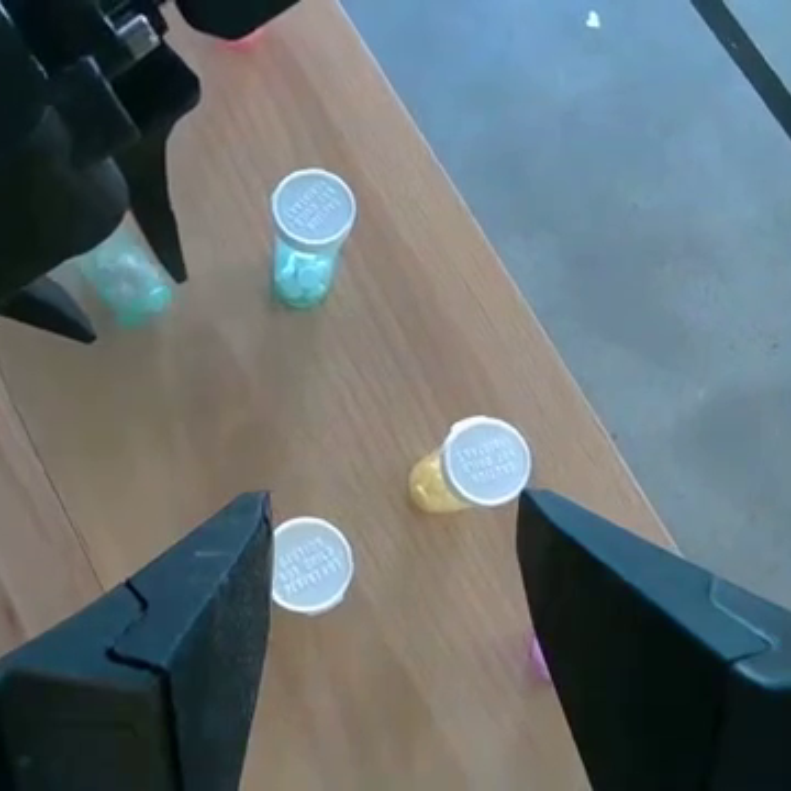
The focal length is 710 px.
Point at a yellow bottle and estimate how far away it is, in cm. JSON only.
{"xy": [473, 473], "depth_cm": 21.1}
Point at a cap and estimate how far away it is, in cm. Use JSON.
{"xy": [313, 556], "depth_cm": 19.7}
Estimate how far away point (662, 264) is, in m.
1.43
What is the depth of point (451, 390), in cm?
28.7
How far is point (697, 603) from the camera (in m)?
0.07
